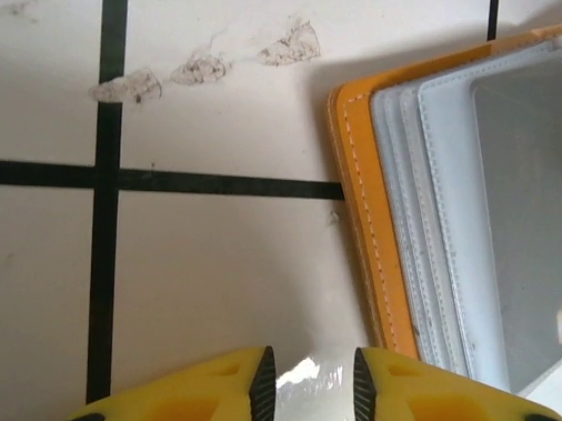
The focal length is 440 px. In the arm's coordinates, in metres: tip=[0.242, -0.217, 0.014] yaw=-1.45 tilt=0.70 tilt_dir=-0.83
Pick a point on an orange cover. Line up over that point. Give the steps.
Orange cover: at (348, 104)
Where the gripper would land: (297, 356)
Gap right in the picture ≈ 0.008 m
Gap up in the picture ≈ 0.055 m
Picture right, in the arm's axes = (cos(yaw), sin(yaw)) = (cos(-1.45), sin(-1.45)) = (0.121, -0.993)
Picture up, in the arm's axes = (-sin(yaw), cos(yaw)) = (0.993, 0.121)
Move = gap right · picture right + gap up · picture up = 0.008 · (0.121, -0.993) + 0.055 · (0.993, 0.121) = (0.056, -0.001) m
Target = tip + move = (0.242, -0.217) + (0.056, -0.001) = (0.298, -0.218) m
Length of the move = √(0.056² + (-0.001)²) = 0.056 m
Lined up before the move (within 0.02 m)? 0.056 ≥ 0.02, so no
